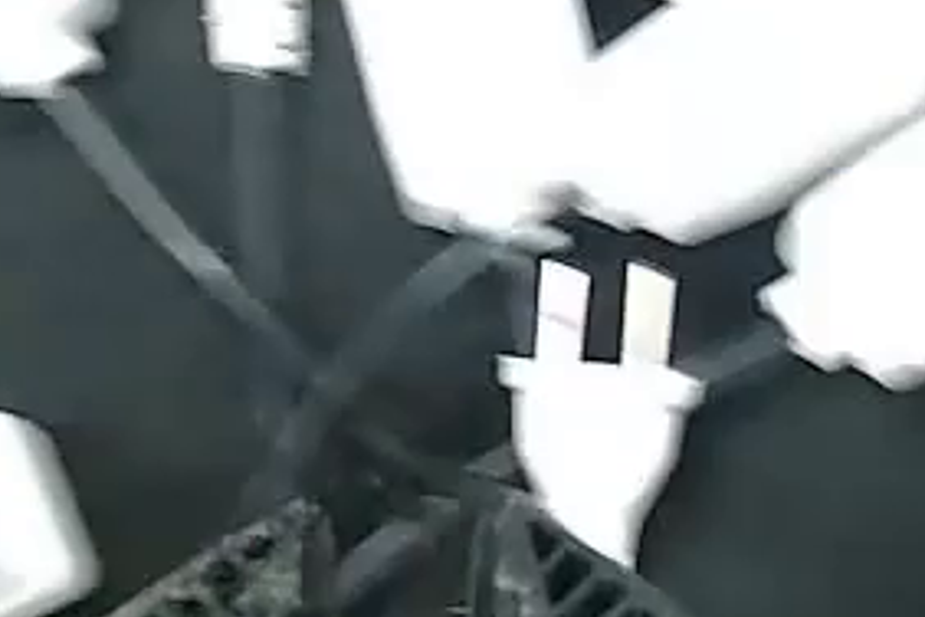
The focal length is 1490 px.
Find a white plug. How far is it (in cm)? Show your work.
Location: (595, 425)
Edges: (502, 359), (681, 434)
Span in pixels = √((681 − 502)² + (434 − 359)²) = 194 px
True span ≈ 2.9 cm
Depth = focal length × true span ÷ span in pixels = 1490 × 2.9 ÷ 194 = 22.3 cm
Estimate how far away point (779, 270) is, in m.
0.233
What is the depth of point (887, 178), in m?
0.217
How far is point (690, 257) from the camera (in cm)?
23.4
